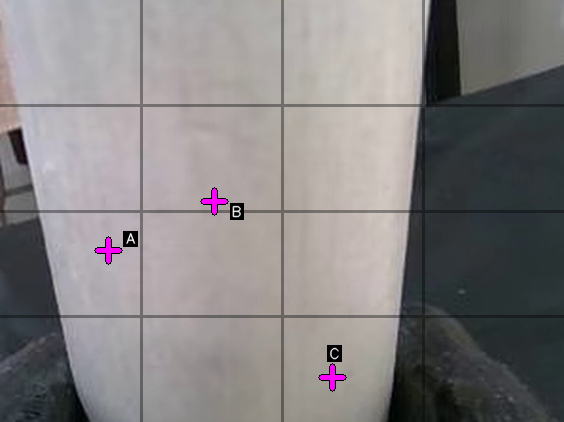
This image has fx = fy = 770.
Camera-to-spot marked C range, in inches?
2.6 inches

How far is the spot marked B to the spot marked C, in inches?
0.8 inches

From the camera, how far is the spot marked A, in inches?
2.4 inches

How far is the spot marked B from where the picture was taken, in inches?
2.3 inches

